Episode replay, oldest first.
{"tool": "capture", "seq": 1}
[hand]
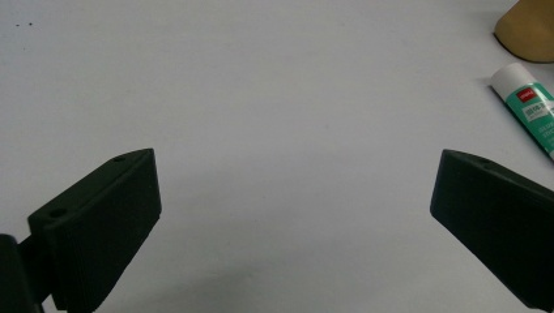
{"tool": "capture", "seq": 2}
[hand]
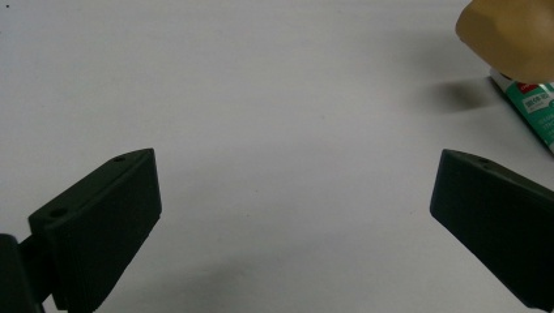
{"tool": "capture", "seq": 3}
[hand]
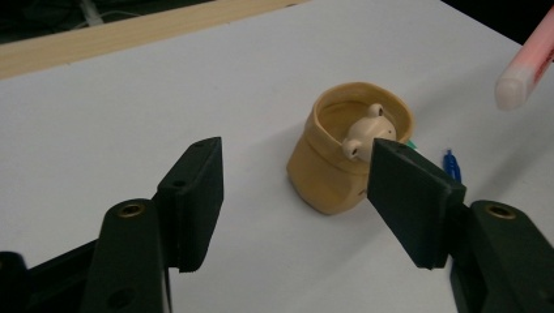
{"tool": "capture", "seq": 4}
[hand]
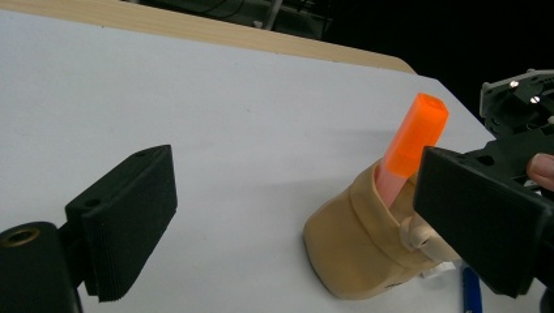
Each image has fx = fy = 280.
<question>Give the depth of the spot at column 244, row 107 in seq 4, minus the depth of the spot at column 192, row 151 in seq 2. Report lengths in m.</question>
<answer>0.124 m.</answer>
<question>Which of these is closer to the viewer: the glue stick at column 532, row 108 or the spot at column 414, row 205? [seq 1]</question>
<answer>The spot at column 414, row 205.</answer>
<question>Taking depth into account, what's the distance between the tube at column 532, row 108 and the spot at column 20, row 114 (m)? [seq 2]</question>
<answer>About 0.346 m.</answer>
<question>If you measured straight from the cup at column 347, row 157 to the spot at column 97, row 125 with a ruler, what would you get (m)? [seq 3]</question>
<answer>About 0.233 m.</answer>
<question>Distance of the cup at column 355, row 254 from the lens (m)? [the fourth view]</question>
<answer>About 0.168 m.</answer>
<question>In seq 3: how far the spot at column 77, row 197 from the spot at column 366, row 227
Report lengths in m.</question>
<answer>About 0.233 m.</answer>
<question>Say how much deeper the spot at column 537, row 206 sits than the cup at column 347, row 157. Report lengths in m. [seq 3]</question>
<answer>About 0.102 m.</answer>
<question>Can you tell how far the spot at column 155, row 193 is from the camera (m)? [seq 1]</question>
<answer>About 0.085 m.</answer>
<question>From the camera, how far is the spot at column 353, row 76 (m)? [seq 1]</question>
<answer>About 0.237 m.</answer>
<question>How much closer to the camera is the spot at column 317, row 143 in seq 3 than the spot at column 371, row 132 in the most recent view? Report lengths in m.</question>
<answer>0.156 m.</answer>
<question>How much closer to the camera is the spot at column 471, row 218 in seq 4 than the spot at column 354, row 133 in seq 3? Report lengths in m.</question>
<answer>0.089 m.</answer>
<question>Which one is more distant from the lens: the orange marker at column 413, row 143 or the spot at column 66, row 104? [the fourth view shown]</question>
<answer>The spot at column 66, row 104.</answer>
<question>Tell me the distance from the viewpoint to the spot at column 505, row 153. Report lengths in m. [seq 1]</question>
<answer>About 0.216 m.</answer>
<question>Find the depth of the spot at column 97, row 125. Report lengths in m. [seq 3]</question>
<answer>About 0.264 m.</answer>
